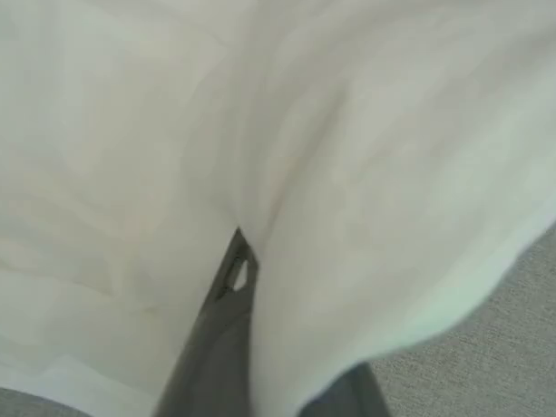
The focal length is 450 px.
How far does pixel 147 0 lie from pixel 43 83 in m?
0.057

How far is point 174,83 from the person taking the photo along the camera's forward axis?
18.9cm

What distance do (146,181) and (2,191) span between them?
59mm

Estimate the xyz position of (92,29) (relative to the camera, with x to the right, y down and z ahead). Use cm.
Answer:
(-7.7, -7.5, 18.0)

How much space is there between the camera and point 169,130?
18.9 cm

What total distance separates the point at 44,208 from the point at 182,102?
7.3 centimetres

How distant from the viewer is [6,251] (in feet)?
0.583

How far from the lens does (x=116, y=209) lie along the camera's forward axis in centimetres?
18.7

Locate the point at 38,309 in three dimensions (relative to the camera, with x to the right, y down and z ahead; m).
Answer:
(-0.098, 0.042, 0.179)

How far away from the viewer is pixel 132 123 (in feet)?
0.615

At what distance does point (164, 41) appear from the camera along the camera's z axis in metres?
0.188

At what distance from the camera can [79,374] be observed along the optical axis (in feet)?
0.600

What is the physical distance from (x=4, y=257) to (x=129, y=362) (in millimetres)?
67

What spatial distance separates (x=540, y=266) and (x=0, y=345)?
0.832 feet

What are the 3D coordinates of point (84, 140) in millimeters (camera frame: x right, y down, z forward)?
(-81, -29, 183)

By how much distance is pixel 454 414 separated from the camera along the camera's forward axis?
0.743ft

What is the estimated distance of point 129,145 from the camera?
7.39 inches

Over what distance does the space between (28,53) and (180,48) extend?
0.204 ft
